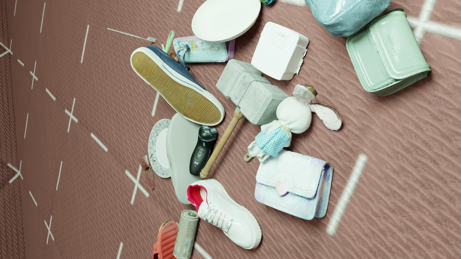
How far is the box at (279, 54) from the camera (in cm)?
74.6
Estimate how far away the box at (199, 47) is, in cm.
93.2
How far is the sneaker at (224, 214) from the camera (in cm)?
83.1
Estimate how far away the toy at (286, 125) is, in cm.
70.5
